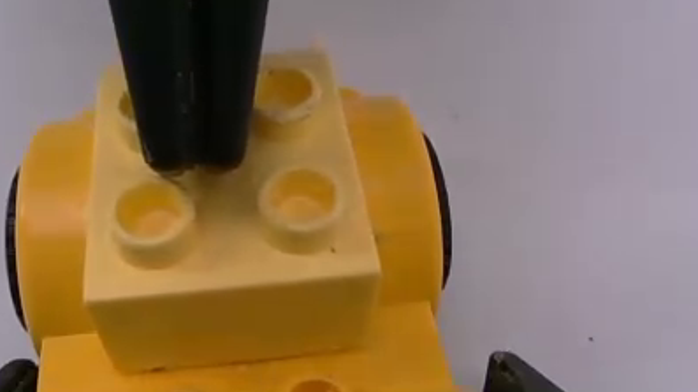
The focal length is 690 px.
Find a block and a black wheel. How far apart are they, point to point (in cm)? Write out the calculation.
Block: pixel (248, 262), depth ≈ 7.1 cm
Black wheel: pixel (11, 210), depth ≈ 9.0 cm
Difference across the image ≈ 3.2 cm
Depth difference = 9.0 - 7.1 = 1.9 cm
Distance = sqrt(difference across the image^2 + depth difference^2) = sqrt(3.2^2 + 1.9^2) = 3.7 cm
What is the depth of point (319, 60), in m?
0.086
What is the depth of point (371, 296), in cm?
7.3
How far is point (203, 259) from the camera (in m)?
0.071
